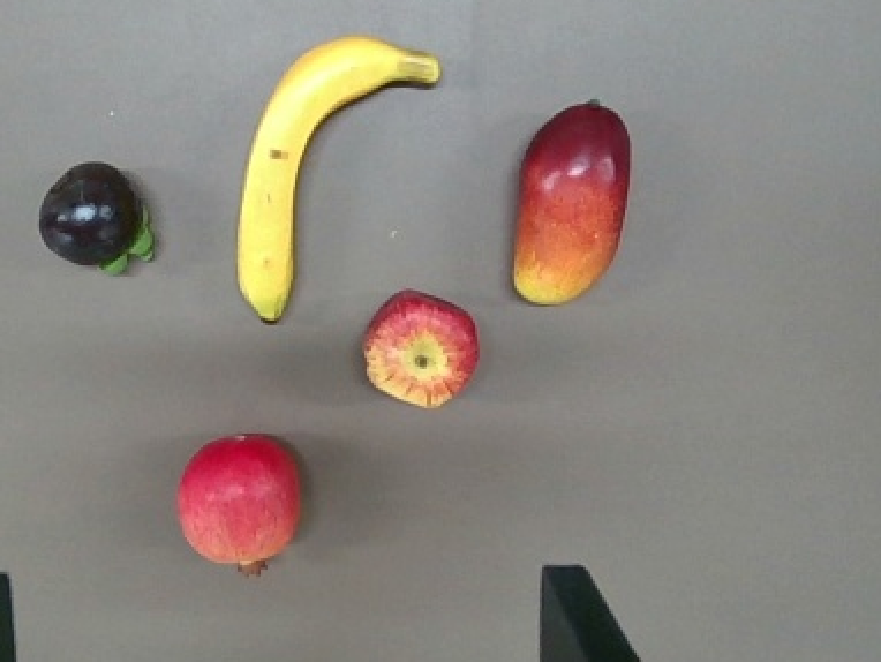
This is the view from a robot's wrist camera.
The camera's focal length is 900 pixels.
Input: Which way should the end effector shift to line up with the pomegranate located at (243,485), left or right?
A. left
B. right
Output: A.
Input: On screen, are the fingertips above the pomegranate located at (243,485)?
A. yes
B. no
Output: B.
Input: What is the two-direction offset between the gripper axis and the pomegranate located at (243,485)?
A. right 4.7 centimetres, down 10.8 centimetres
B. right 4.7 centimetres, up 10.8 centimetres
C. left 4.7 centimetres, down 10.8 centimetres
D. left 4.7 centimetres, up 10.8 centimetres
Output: C.
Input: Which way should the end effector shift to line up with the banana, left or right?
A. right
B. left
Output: A.
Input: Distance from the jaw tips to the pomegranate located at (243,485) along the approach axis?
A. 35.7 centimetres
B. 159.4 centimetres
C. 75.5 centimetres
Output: A.
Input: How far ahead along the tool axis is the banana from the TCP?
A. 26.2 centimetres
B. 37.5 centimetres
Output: B.
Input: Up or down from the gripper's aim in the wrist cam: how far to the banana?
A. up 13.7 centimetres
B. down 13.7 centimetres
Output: A.
